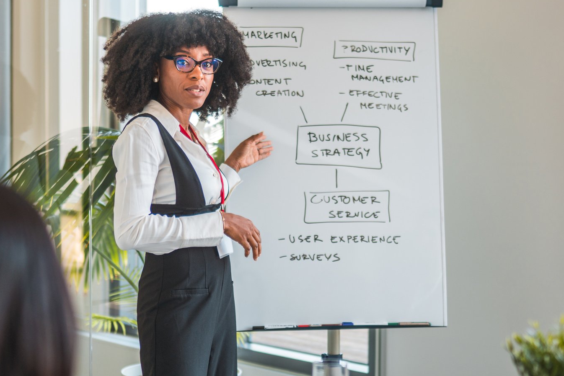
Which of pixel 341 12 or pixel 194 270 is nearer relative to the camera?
pixel 194 270

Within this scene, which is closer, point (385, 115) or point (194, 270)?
point (194, 270)

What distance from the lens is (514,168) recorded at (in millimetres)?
3133

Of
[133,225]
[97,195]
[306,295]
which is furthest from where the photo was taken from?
[97,195]

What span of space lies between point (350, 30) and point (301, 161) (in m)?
0.49

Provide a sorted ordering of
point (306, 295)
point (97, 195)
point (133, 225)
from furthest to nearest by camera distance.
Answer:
point (97, 195) > point (306, 295) > point (133, 225)

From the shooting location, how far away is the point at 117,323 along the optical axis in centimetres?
396

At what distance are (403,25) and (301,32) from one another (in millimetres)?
358

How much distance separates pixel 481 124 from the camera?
128 inches

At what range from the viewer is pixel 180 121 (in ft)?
8.56

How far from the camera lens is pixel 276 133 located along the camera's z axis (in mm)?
2882

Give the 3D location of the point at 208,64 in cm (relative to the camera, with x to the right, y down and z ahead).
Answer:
(-22, -37, 262)

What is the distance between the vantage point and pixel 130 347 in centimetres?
409

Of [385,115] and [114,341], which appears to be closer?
[385,115]

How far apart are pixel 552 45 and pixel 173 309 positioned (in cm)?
163

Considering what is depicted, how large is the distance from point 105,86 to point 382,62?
93cm

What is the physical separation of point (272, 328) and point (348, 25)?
41.6 inches

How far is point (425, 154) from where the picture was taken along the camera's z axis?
2.93 meters

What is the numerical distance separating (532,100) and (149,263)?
4.97 feet

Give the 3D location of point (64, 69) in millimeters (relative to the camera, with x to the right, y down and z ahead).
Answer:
(-881, -480, 3506)

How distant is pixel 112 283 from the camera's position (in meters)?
3.78

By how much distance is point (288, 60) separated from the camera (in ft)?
9.62

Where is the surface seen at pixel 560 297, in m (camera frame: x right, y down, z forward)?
(0.96, 0.38, 2.98)
